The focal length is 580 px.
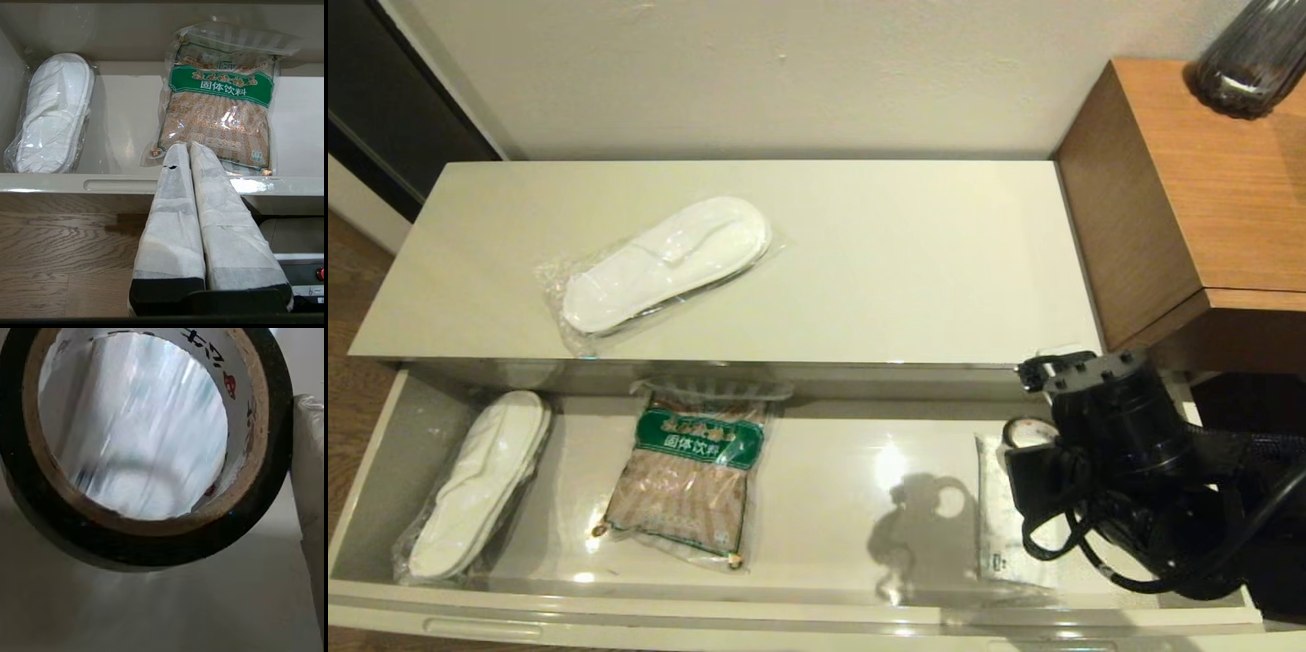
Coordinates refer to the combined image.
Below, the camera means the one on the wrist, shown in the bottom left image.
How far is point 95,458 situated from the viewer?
13.78 inches

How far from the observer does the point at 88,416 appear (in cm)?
34.7

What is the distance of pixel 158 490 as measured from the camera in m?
0.359

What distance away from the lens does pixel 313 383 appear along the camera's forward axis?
0.396 m

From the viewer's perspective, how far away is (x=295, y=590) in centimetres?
43.0

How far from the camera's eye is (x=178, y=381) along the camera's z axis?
1.115 feet

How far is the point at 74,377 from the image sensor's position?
34.4 cm

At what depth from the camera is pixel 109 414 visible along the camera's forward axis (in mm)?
344

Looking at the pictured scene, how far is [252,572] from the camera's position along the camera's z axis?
16.58 inches
